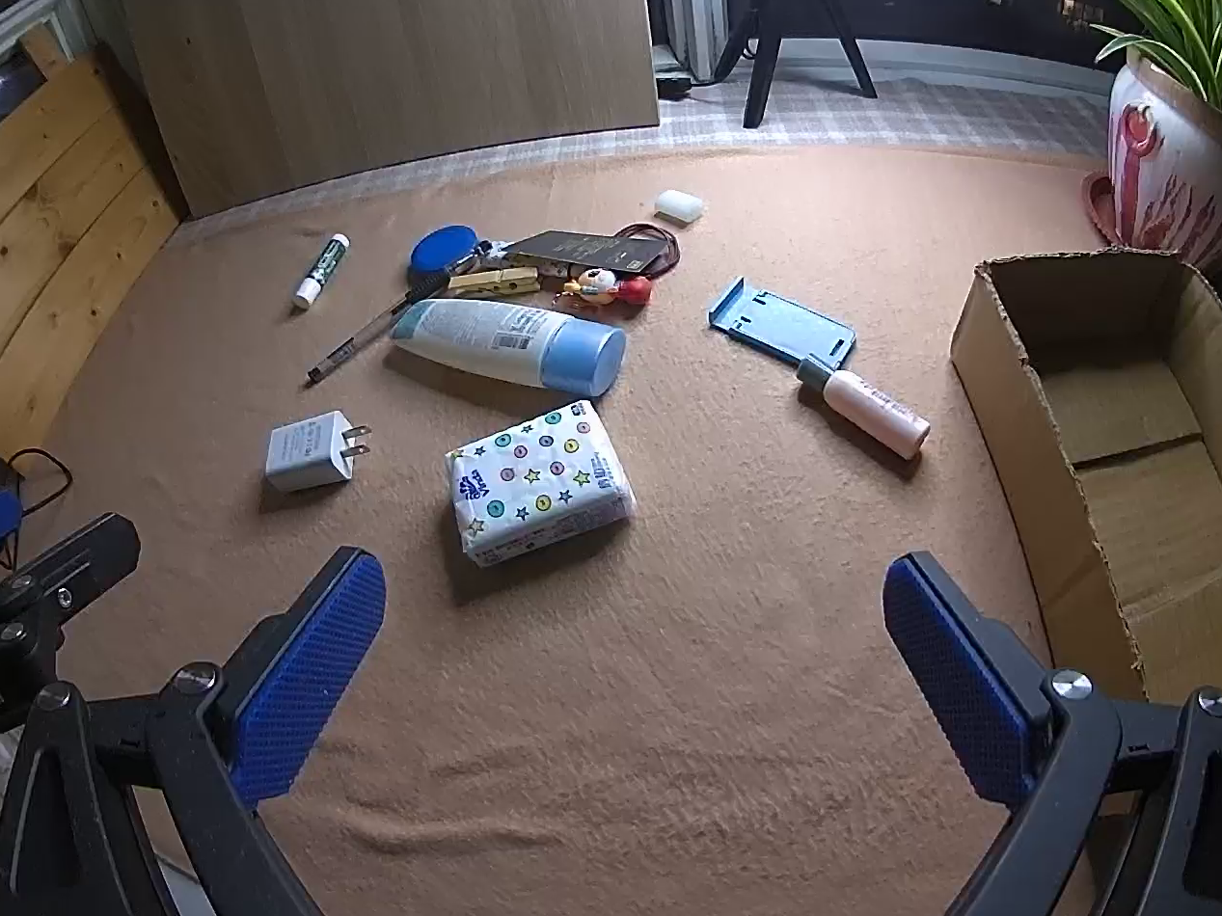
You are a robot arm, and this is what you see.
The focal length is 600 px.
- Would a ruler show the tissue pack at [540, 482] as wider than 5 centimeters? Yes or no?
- yes
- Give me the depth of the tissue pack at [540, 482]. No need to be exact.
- 25 centimeters
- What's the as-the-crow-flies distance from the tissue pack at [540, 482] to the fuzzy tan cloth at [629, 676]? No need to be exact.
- 9 centimeters
